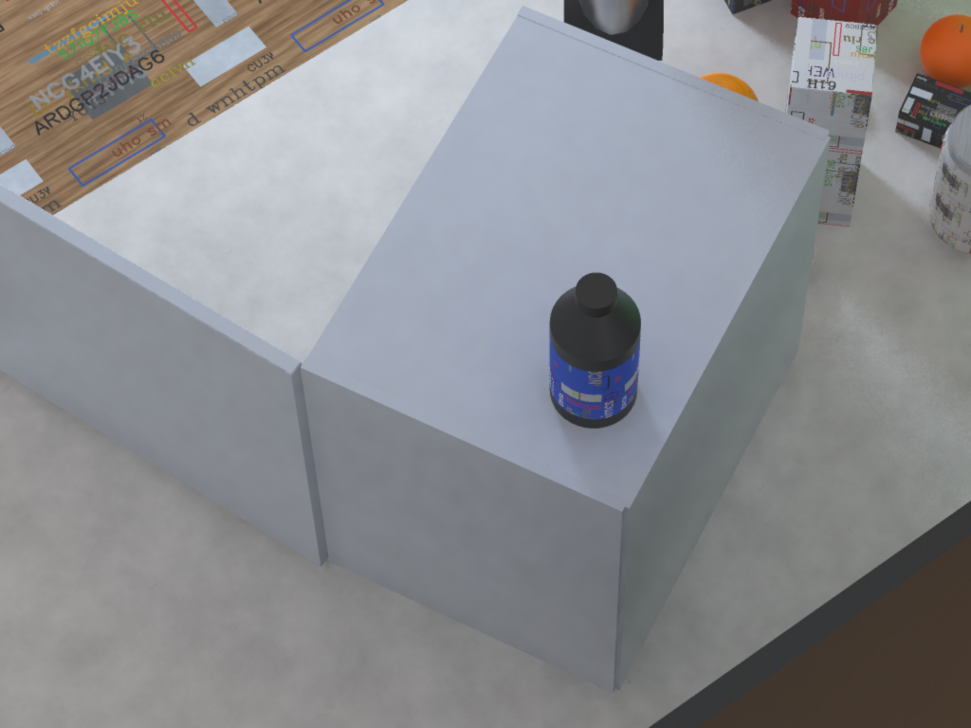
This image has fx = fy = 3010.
What distance is the bottle at 595,353 from the camera at, in metres?
2.17 metres
How far does the spot at pixel 556,492 lie from the point of view of this shot, in metres?
2.26 metres
depth of the box at 834,100
Measure in metres.
2.58 metres
depth of the spot at pixel 92,354
Measure in metres.
2.52 metres
Where along the depth axis is the spot at pixel 715,406, counting from the camera, in metres?
2.40 metres
Check: the spot at pixel 387,537 nearer than 6 metres to camera? (yes/no)
yes
For this image, determine the depth of the spot at pixel 626,492. Measure in metres.
2.24 metres
